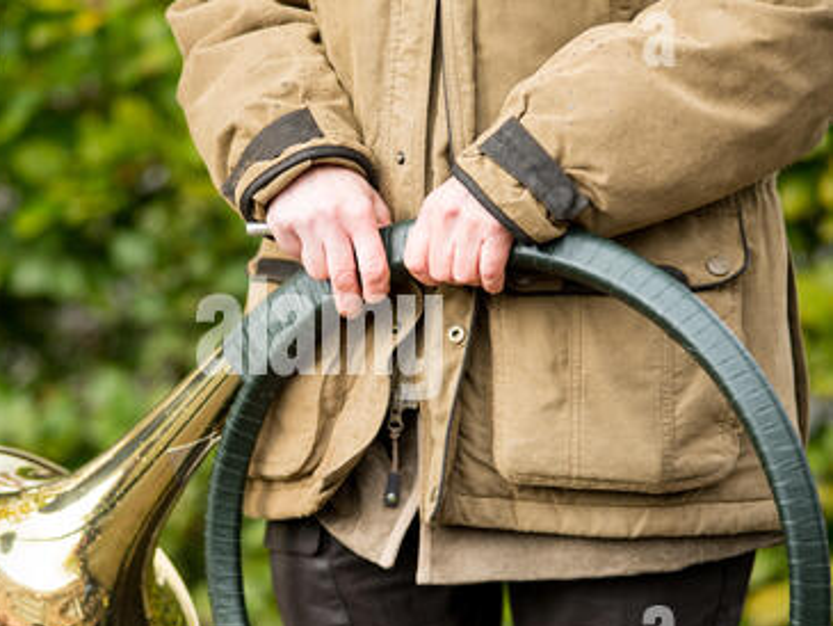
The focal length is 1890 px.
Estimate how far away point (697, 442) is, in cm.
135.6
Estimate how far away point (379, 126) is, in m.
1.42
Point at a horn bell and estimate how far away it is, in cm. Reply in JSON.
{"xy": [81, 542], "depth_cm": 152.7}
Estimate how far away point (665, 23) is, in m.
1.32
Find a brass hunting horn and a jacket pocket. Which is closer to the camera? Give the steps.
Brass hunting horn: at (119, 499), depth ≈ 152.2 cm
Jacket pocket: at (619, 375), depth ≈ 136.2 cm
Compare the depths: 136.2 < 152.2
Answer: jacket pocket
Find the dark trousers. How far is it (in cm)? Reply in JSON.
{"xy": [468, 620], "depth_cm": 149.9}
